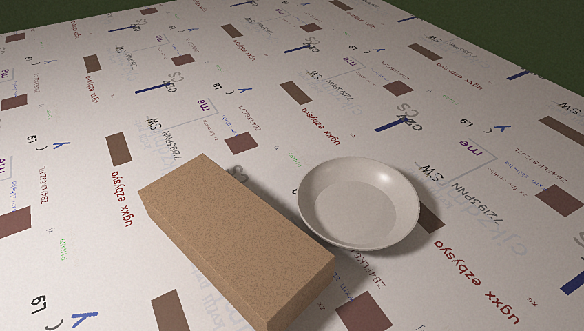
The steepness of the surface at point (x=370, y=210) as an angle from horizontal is 0°.
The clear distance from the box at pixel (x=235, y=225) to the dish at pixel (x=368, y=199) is 1.8 centimeters.
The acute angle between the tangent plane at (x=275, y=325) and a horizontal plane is 90°.
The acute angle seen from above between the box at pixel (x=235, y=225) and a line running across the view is 44°.
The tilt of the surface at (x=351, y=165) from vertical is 38°.
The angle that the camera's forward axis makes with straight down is 46°.
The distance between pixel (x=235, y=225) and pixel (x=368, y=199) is 17.5 centimeters.
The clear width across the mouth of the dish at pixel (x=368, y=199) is 14.0 centimeters.
